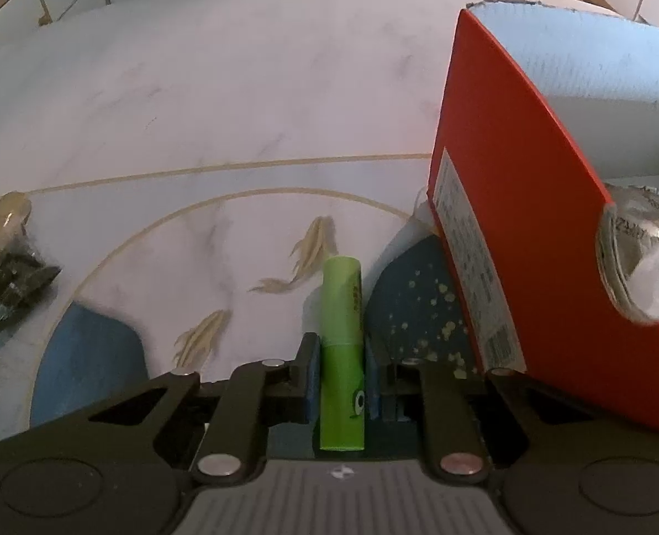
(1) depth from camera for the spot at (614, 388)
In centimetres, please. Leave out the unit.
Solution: 7.6
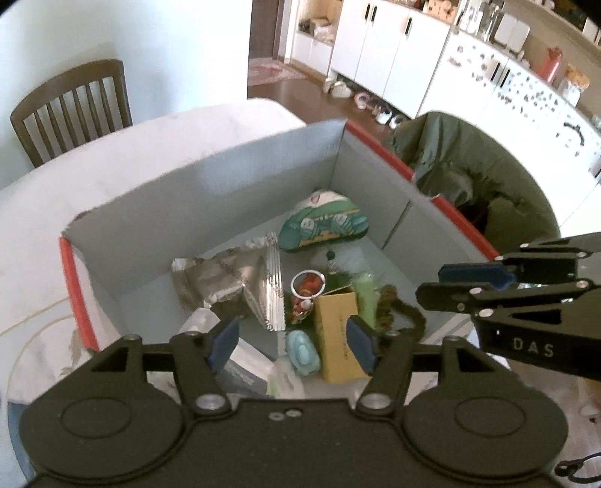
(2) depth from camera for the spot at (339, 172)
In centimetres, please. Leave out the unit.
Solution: 30.6
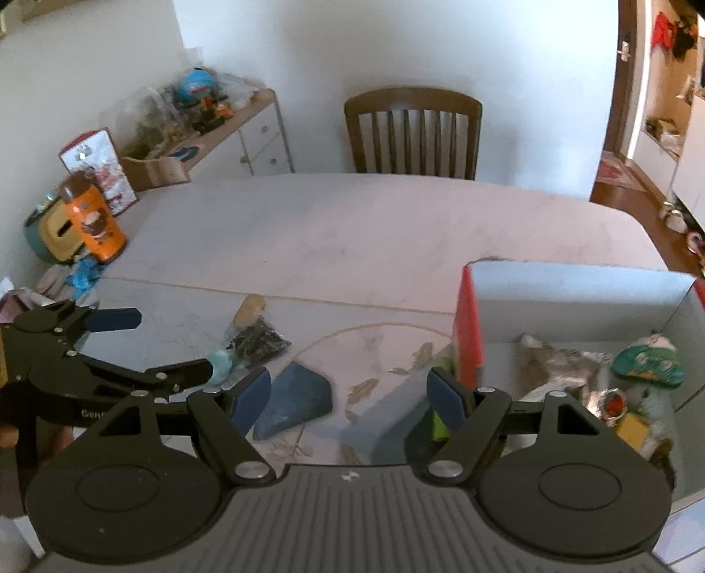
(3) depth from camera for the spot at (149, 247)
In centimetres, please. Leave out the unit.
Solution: 53.5
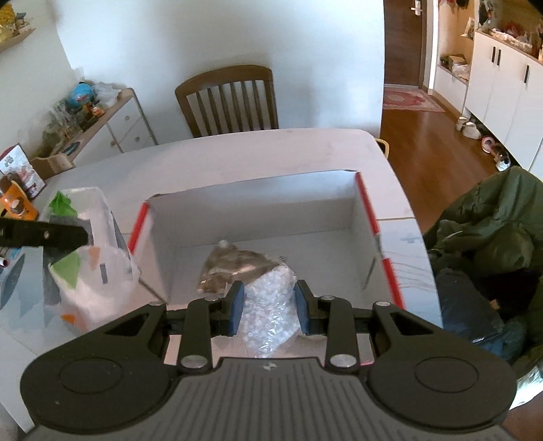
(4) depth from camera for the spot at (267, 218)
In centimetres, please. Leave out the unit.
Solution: 34.5
